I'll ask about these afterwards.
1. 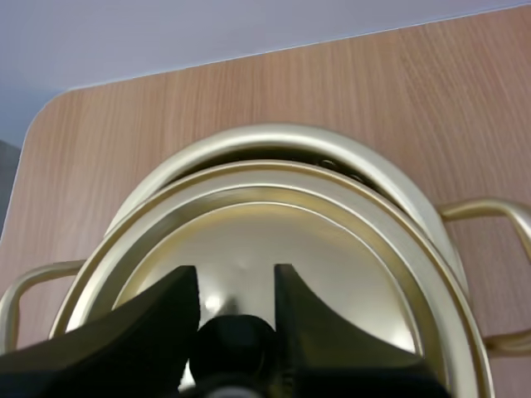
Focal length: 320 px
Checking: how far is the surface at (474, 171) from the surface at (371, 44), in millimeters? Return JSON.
{"answer_mm": 116}
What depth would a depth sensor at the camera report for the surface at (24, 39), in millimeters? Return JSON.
{"answer_mm": 236}
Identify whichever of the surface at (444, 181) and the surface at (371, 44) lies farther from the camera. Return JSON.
{"answer": "surface at (371, 44)"}
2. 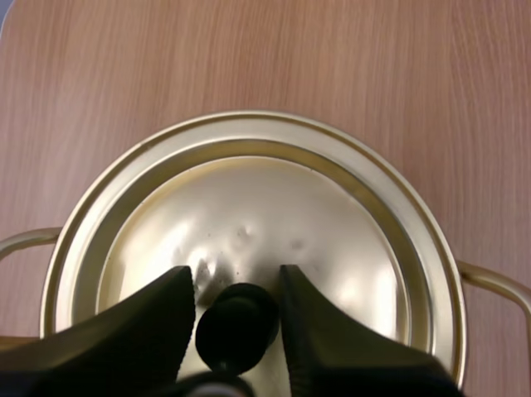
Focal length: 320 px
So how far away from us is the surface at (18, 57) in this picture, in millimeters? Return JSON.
{"answer_mm": 243}
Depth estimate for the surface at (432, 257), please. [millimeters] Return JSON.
{"answer_mm": 126}
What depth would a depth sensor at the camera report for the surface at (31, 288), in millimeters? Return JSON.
{"answer_mm": 220}
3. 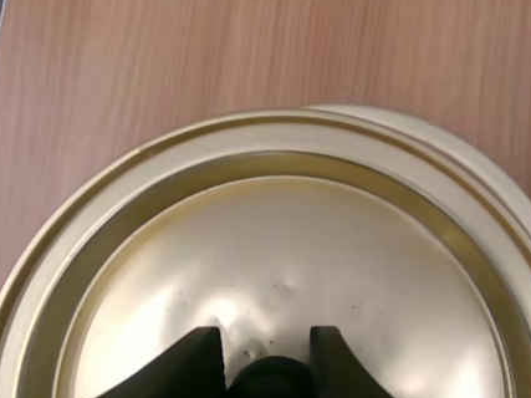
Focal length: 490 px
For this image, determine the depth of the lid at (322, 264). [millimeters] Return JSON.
{"answer_mm": 146}
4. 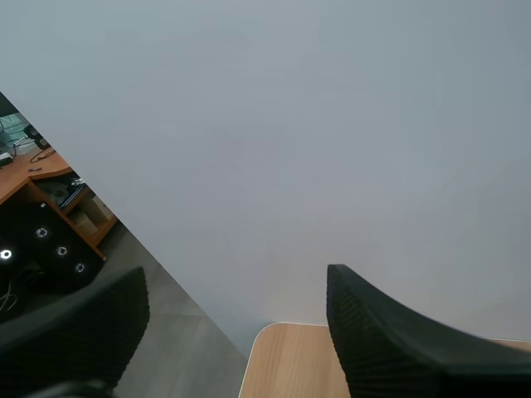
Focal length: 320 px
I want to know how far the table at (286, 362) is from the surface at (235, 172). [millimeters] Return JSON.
{"answer_mm": 369}
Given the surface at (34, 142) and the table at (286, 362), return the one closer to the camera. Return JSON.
{"answer": "table at (286, 362)"}
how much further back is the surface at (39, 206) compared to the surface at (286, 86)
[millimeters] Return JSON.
{"answer_mm": 1630}
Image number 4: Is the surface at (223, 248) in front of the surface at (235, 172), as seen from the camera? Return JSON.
{"answer": false}
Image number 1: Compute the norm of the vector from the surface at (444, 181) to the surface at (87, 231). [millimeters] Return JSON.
{"answer_mm": 256}
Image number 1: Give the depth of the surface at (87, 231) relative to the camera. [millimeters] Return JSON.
{"answer_mm": 247}
